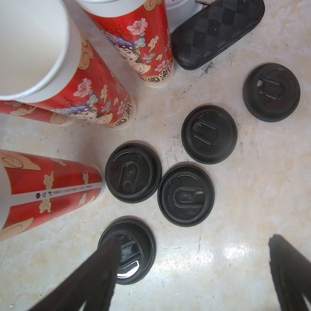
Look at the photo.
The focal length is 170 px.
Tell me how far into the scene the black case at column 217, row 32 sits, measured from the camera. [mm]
~249mm.
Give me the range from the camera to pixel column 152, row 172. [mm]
~272mm.
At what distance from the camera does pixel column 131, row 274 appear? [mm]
~272mm.
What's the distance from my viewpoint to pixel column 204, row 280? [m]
~0.259m.
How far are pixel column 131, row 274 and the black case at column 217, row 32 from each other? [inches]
~14.3in.
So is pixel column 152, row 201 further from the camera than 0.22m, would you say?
Yes.
